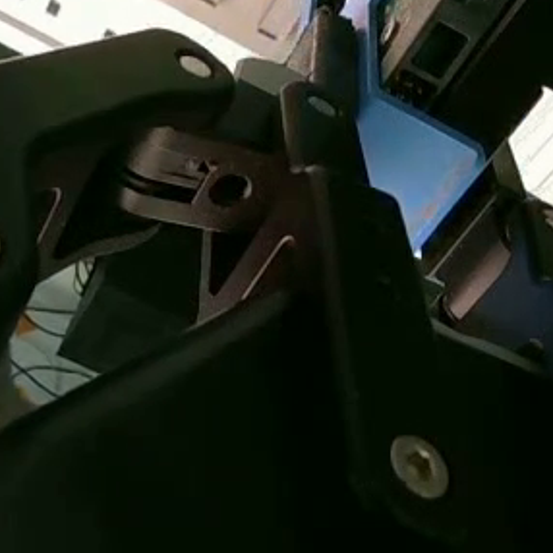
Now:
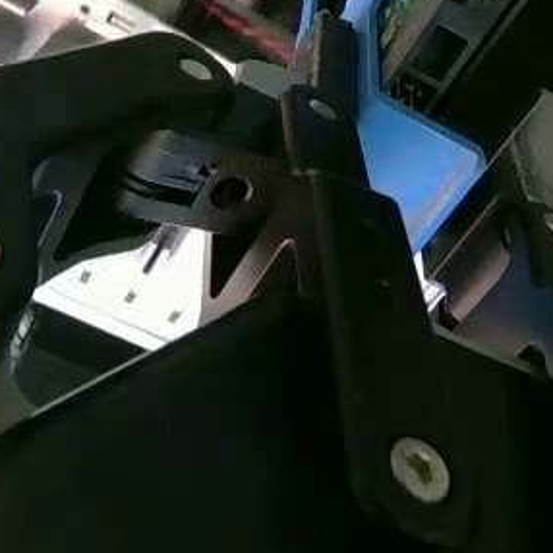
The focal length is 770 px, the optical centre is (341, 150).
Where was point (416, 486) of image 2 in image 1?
on the gripper
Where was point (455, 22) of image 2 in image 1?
moved
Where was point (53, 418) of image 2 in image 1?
on the gripper
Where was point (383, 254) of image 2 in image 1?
on the gripper
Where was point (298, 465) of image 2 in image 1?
on the gripper
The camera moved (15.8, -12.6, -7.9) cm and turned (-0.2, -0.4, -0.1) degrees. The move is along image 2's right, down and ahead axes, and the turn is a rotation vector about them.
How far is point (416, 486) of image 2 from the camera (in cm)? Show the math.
In image 1: it moves with the camera, so can't triangulate
Estimated depth ≈ 6.6 cm
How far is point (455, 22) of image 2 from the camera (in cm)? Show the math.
In image 1: it moved, so can't triangulate
Estimated depth ≈ 13.1 cm
